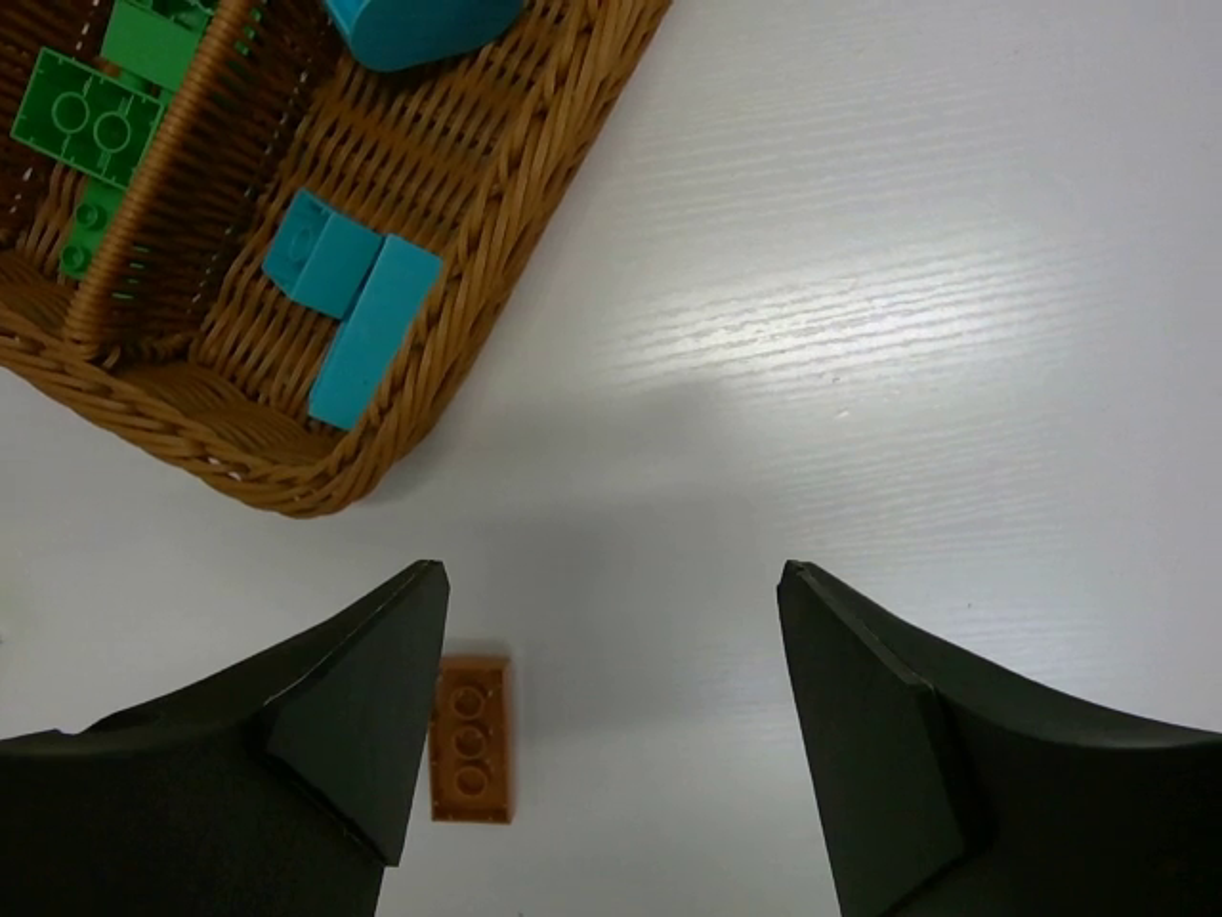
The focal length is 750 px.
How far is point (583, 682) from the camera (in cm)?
29.0
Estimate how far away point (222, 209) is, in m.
0.257
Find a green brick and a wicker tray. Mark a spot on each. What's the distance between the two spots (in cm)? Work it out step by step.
Green brick: pixel (79, 115), depth ≈ 24.7 cm
Wicker tray: pixel (176, 344), depth ≈ 27.1 cm
Offset in the image plane ≈ 7.5 cm
Depth offset = 27.1 - 24.7 = 2.4 cm
Distance = √(offset in the image plane² + depth offset²) = √(7.5² + 2.4²) = 7.9 cm
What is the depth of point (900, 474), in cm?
27.2
